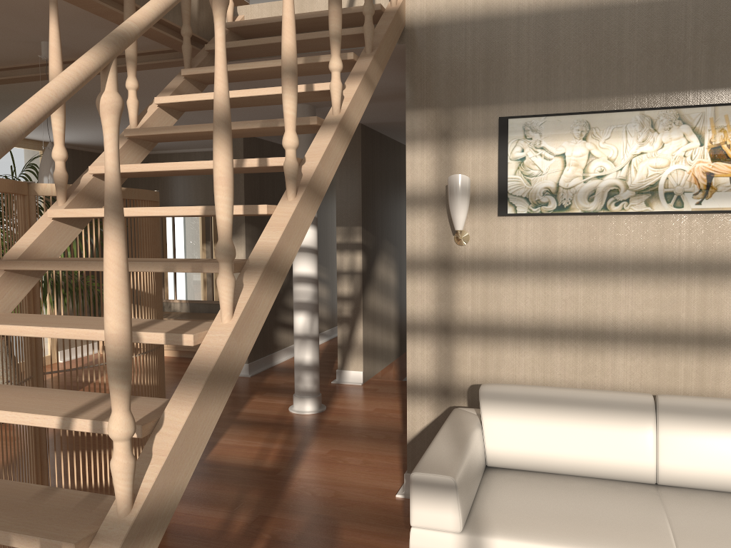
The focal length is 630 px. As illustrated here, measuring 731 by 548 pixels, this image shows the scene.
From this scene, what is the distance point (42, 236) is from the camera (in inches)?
87.3

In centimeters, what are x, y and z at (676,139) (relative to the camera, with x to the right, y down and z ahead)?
(143, -62, 291)

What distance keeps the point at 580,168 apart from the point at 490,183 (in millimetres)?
436

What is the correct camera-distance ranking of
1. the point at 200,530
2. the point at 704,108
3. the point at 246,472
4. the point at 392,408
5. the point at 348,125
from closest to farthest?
the point at 348,125 → the point at 704,108 → the point at 200,530 → the point at 246,472 → the point at 392,408

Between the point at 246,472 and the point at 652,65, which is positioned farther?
the point at 246,472

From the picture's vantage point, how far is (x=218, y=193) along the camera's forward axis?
1.63 m

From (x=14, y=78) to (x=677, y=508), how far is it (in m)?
4.27

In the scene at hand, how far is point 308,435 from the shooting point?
14.6 feet

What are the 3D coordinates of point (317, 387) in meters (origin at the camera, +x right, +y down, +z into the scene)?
(-0.38, 0.91, 5.04)

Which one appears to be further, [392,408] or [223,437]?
[392,408]

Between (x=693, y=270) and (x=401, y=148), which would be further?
(x=401, y=148)

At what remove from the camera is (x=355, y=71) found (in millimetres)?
2678

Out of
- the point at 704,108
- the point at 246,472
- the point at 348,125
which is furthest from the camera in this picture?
the point at 246,472

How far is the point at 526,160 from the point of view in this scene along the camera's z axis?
10.2ft

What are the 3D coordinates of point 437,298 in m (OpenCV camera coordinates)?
(0.38, 0.13, 3.32)

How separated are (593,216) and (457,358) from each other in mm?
981

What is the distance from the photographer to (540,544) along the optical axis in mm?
2148

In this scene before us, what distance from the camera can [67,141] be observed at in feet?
22.2

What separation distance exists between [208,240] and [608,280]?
213 inches

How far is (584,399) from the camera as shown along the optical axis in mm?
2713

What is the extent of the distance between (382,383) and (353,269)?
3.62ft

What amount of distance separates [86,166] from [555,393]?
6391 mm

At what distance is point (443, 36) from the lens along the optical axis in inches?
127
